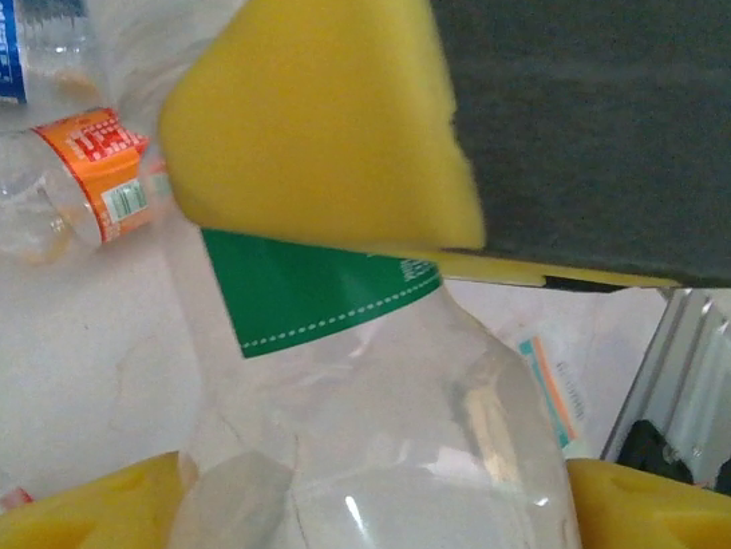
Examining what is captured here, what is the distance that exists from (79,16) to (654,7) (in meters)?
0.28

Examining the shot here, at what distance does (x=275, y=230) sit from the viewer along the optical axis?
2.38 inches

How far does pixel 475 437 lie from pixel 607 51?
47 millimetres

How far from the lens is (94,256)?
0.26m

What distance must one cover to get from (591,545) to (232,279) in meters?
0.07

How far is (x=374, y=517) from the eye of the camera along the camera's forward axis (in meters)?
0.06

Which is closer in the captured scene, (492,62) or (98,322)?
(492,62)

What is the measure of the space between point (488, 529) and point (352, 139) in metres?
0.05

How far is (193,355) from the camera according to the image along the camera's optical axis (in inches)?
10.56

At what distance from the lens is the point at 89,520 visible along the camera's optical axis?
0.233ft

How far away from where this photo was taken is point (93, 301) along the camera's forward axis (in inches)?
10.04

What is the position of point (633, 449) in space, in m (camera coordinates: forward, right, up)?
(0.391, 0.205, -0.133)

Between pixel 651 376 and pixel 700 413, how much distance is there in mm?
70

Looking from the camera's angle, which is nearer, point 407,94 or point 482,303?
point 407,94

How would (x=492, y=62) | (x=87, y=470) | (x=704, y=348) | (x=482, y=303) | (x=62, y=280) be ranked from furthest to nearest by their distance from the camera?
(x=704, y=348), (x=482, y=303), (x=62, y=280), (x=87, y=470), (x=492, y=62)

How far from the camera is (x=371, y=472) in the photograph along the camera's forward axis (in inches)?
2.54

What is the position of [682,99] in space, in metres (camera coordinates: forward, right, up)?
(0.046, 0.028, 0.015)

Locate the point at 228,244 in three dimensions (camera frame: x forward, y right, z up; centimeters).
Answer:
(7.0, -1.8, 0.4)

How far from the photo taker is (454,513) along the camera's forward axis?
64 millimetres

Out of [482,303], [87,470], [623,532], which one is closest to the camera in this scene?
[623,532]

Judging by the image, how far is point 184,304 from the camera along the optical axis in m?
0.28

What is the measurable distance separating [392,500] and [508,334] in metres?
0.33

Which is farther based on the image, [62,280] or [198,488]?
[62,280]
